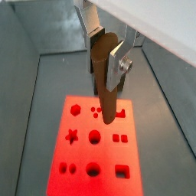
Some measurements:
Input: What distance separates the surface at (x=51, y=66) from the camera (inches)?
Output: 22.5 inches
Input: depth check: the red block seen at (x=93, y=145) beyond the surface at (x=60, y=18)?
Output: No
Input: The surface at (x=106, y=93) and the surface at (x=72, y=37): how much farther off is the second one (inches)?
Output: 18.0 inches
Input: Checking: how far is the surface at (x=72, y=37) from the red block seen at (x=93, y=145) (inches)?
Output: 17.8 inches
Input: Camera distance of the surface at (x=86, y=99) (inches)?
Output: 16.5 inches
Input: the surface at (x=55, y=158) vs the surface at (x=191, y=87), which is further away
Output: The surface at (x=191, y=87)
